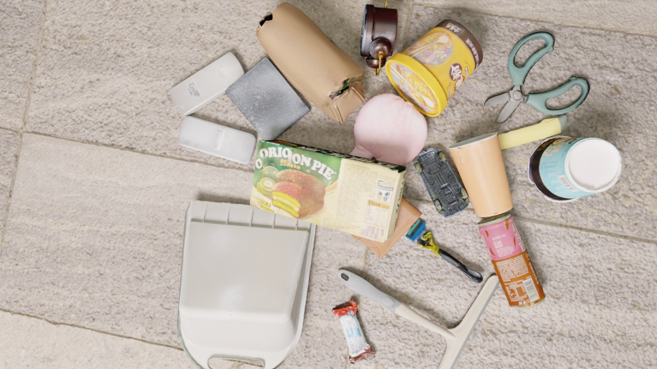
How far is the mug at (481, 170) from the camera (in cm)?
75.6
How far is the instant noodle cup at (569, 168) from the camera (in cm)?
72.0
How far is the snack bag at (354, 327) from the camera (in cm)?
79.3
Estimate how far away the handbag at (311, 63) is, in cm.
75.0
